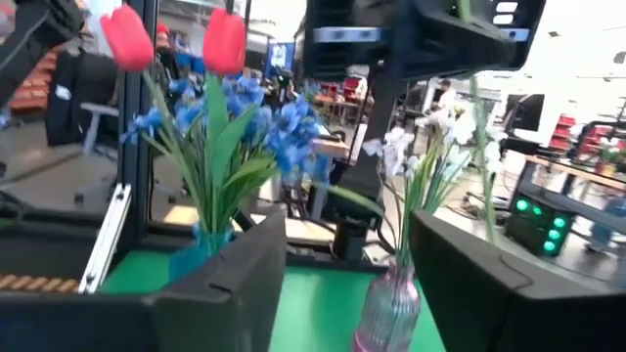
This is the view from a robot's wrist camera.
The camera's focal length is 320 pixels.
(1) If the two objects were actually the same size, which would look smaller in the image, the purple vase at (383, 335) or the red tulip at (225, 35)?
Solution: the purple vase
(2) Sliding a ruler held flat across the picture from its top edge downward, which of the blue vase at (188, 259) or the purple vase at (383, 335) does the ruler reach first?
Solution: the blue vase
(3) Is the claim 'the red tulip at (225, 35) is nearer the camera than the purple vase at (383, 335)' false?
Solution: no
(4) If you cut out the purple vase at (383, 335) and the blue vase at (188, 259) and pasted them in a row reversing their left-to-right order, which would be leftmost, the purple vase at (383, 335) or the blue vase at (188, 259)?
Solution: the purple vase
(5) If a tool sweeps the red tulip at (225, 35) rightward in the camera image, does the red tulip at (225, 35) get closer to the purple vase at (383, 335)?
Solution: yes
